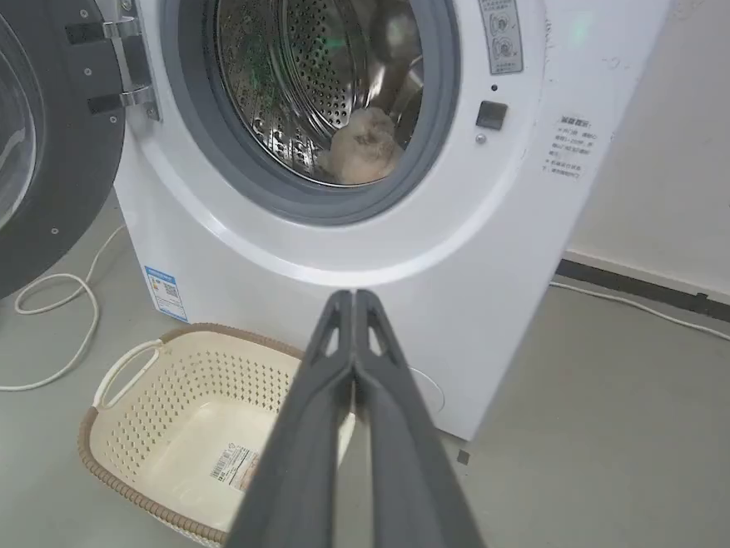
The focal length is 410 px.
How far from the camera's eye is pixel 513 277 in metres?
0.422

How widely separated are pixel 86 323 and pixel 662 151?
1157mm

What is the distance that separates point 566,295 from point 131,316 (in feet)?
3.072

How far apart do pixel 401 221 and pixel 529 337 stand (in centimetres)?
50.8

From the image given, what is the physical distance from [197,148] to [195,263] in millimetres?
186

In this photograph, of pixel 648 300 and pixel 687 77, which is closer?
pixel 687 77

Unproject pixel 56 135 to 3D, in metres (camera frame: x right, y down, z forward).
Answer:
(-0.341, -0.153, 0.424)

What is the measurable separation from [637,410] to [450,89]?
0.659 metres

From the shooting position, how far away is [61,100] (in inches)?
16.29

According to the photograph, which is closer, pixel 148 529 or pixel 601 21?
pixel 601 21

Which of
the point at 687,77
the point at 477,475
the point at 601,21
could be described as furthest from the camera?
the point at 687,77

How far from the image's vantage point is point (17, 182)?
36.8cm

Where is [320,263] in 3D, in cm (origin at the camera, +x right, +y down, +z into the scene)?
(-6.1, -1.4, 53.9)

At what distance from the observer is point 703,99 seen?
0.711 meters

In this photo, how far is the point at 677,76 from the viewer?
27.92 inches

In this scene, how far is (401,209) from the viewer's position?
0.451 meters

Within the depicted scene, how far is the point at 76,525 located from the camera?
1.616 feet

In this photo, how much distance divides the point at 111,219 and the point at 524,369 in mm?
1071

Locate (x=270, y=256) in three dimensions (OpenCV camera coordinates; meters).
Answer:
(-0.133, -0.024, 0.565)

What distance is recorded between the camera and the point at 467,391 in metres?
0.545

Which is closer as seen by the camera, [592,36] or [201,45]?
[592,36]

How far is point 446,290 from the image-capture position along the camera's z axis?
46.5cm

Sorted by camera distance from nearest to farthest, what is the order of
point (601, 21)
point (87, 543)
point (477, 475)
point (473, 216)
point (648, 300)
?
point (601, 21), point (473, 216), point (87, 543), point (477, 475), point (648, 300)
